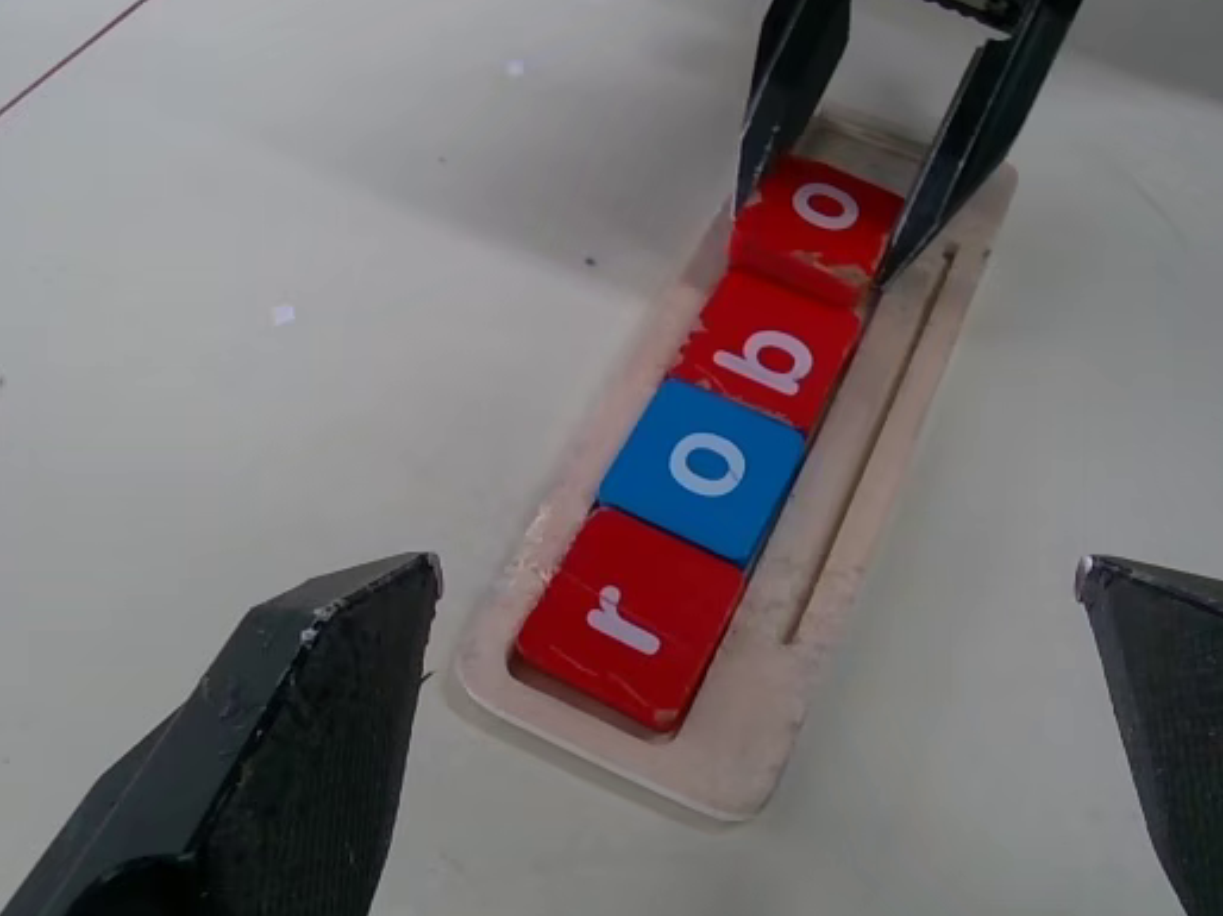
The true width of the red letter block at pixel <767, 348> is 3.0cm.
Weighing the red letter block at pixel <767, 348> against the wooden tray for camera distance, the nearer is the wooden tray.
